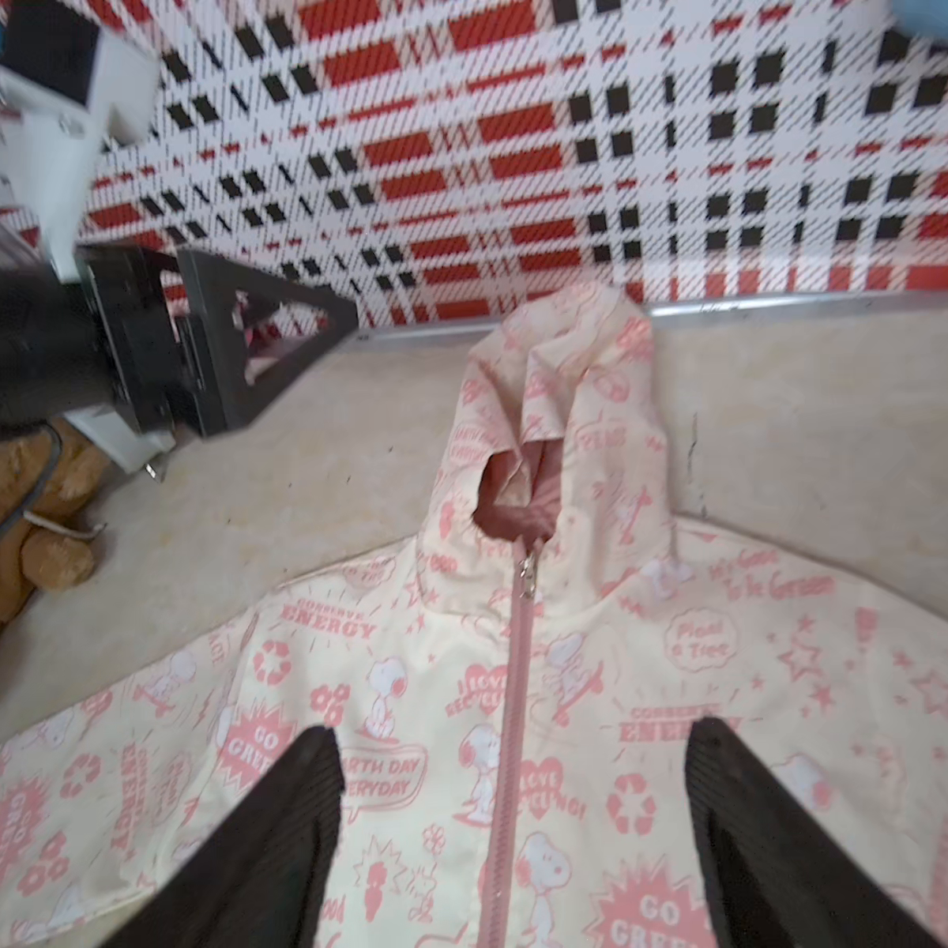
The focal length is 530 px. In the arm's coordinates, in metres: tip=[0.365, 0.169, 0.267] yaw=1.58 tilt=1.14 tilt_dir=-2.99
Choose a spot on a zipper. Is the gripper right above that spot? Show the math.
Zipper: at (518, 697)
Spot straight below the gripper: (638, 859)
Gap right in the image: about -0.066 m
Gap up in the image: about 0.084 m
Image right, in the arm's axes = (cos(yaw), sin(yaw)) = (cos(1.58), sin(1.58)) = (-0.009, 1.000)
Image up, in the arm's axes = (-sin(yaw), cos(yaw)) = (-1.000, -0.009)
Move = gap right * image right + gap up * image up = -0.066 * (-0.009, 1.000) + 0.084 * (-1.000, -0.009) = (-0.083, -0.067) m
Goal = tip + move = (0.365, 0.169) + (-0.083, -0.067) = (0.282, 0.102) m
Length of the move = sqrt((-0.083)^2 + (-0.067)^2) = 0.107 m
Lined up (within 0.02 m)? 0.107 >= 0.02, so no
